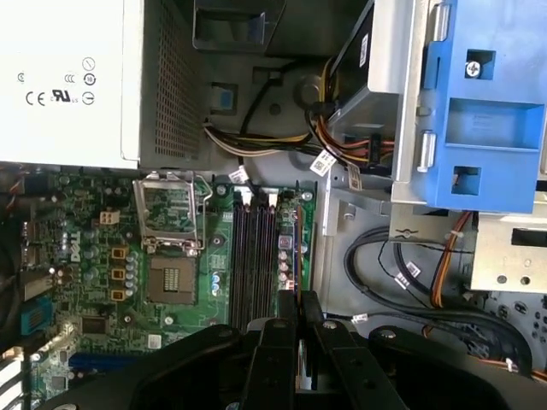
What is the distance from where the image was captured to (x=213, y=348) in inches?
3.91

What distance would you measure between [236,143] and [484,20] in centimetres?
18.7

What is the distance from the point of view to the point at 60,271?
0.291 meters

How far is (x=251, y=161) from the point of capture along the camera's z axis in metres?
0.290

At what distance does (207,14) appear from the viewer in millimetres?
136

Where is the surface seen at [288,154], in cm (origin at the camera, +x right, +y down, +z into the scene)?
(1.2, -4.7, 29.2)

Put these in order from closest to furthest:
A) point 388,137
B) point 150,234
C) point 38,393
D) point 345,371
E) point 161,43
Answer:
point 345,371 < point 161,43 < point 388,137 < point 150,234 < point 38,393

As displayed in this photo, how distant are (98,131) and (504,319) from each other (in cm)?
30.5

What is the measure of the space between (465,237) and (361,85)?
156 millimetres

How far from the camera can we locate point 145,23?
136mm

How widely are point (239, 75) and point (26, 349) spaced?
29.0 centimetres

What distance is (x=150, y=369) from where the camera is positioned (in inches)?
3.44

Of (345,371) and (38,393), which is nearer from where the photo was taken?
(345,371)

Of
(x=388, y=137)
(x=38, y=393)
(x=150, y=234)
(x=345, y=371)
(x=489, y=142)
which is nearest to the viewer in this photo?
(x=345, y=371)

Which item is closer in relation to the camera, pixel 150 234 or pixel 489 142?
pixel 489 142

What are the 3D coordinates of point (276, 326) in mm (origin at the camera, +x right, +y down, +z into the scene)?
(1, 41, 117)

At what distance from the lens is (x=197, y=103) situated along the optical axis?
23.6 cm

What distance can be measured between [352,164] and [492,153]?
13.1cm

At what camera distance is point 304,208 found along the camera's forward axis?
287mm

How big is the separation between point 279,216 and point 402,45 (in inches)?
6.90

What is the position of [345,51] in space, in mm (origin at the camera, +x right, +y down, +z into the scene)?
(41, -89, 190)

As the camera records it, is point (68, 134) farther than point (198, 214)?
No

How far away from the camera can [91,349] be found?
300 millimetres
